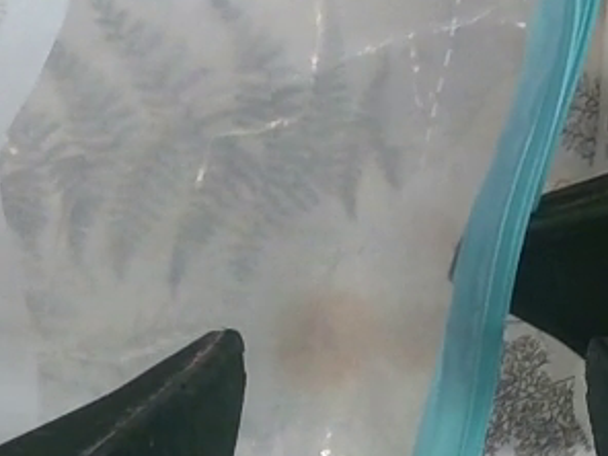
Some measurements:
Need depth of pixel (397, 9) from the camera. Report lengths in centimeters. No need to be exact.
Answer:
28
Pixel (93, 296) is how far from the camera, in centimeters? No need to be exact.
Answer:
27
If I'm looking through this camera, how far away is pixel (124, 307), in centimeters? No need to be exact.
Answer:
27
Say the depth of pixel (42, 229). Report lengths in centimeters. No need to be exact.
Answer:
26
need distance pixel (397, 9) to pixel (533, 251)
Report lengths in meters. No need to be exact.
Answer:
0.14
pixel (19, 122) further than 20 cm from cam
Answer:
yes
